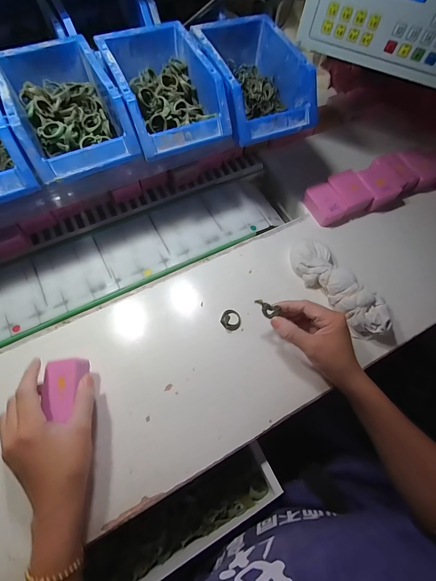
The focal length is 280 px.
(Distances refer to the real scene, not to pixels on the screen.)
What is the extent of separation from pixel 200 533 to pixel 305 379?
24.6 centimetres

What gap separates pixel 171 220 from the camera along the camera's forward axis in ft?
1.563

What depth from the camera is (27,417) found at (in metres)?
0.280

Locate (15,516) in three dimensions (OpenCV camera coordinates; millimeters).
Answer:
(-230, 256, 319)

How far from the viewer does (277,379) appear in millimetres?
385

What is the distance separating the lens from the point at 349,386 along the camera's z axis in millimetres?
355

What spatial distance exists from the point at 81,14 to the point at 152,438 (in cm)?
69.1

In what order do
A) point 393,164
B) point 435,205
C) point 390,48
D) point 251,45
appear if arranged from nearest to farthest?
point 390,48, point 251,45, point 393,164, point 435,205

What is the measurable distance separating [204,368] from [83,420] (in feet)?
0.504

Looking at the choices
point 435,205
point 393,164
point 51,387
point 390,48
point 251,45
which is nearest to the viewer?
point 51,387

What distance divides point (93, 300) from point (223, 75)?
1.134 ft

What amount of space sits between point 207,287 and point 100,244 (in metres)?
0.184

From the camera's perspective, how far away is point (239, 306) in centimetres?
42.8

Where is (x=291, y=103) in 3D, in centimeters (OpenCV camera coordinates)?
(10.9, -28.0, 42.5)

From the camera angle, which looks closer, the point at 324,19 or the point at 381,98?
the point at 324,19

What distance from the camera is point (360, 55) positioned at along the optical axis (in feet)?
1.271

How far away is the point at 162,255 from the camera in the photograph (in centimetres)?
44.8

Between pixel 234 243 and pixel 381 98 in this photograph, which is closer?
pixel 234 243

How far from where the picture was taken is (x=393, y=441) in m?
0.346

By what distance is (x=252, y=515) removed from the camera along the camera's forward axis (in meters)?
0.367

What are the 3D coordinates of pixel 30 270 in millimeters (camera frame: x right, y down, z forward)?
(-281, -29, 426)

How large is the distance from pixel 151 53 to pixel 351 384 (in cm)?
54.0

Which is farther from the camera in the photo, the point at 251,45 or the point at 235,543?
the point at 251,45
